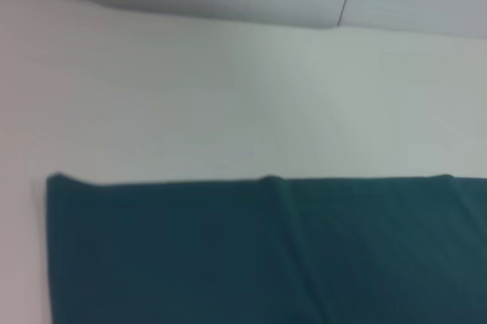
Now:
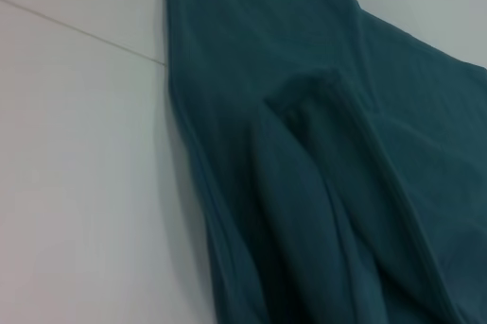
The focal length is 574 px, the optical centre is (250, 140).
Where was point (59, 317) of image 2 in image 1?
out of view
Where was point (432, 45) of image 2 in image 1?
[381, 172]
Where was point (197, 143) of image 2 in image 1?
out of view
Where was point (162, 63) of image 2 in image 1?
out of view
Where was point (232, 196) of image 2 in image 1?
out of view
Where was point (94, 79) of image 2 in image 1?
out of view
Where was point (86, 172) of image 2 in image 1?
out of view
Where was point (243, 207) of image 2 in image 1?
out of view
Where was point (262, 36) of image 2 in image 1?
[172, 299]
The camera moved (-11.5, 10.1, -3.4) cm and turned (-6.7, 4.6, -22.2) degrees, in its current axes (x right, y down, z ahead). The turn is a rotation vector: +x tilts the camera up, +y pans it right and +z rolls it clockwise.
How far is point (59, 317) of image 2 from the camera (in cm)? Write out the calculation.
Match in image 1: out of view, so can't triangulate
Depth by eye ≈ 19.9 cm
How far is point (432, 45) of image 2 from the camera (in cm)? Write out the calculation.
Match in image 1: (381, 172)
Lens distortion: small
With the camera's turn undone = (381, 172) rotated by (6.7, -4.6, 22.2) degrees = (325, 144)
Parallax in x = 325 − 432 = -107 px
Pixels from centre = 325 − 250 = 75 px
Depth = (focal length × move right − pixels from centre × move ahead) ÷ parallax = (574 × (-11.5) − 75 × (-3.4)) ÷ (-107) = (-6601 − (-255)) ÷ (-107) = -6346 ÷ (-107) = 59.3 cm
